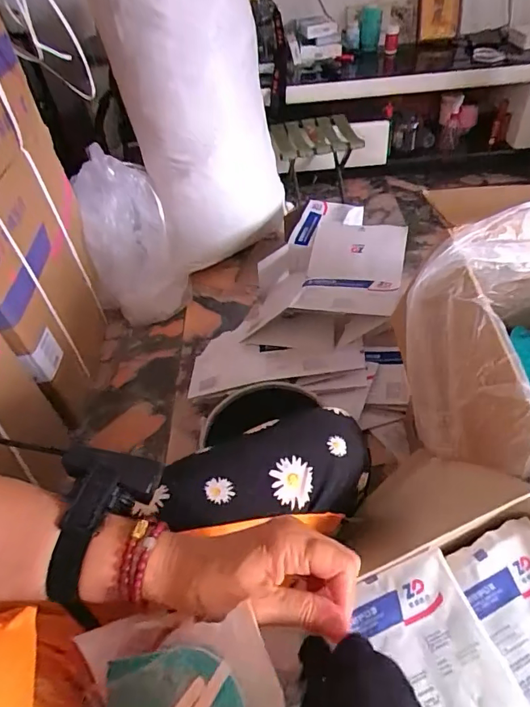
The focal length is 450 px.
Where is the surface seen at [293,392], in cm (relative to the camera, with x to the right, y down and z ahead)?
(5.7, 7.4, 86.9)

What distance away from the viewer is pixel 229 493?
1.417 ft

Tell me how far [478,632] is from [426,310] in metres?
0.41

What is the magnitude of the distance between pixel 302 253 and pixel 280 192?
12.59 inches

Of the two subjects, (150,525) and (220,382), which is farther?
(220,382)

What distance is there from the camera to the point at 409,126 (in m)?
1.63

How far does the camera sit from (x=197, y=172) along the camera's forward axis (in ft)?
4.15

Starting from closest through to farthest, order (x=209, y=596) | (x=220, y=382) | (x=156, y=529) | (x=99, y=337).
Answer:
(x=209, y=596) < (x=156, y=529) < (x=220, y=382) < (x=99, y=337)

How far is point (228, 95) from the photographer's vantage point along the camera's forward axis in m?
1.18

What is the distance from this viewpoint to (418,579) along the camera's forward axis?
0.39 meters

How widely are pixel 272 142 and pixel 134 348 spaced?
749mm

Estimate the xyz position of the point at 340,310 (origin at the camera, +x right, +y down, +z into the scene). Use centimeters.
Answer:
(18.3, -10.4, 107.5)

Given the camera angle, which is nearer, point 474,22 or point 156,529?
point 156,529

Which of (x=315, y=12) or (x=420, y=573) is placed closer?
(x=420, y=573)

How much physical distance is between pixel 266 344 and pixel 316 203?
497 millimetres

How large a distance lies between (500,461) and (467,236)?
32.9 centimetres

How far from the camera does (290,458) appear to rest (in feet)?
1.54

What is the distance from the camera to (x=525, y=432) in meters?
0.45

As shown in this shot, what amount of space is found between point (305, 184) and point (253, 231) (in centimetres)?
43.0

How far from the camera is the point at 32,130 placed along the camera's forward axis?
1017 millimetres

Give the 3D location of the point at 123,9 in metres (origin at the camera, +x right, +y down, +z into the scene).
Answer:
(-0.328, -0.806, 1.057)

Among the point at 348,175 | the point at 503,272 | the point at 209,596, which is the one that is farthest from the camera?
the point at 348,175

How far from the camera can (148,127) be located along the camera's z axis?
1.22 metres
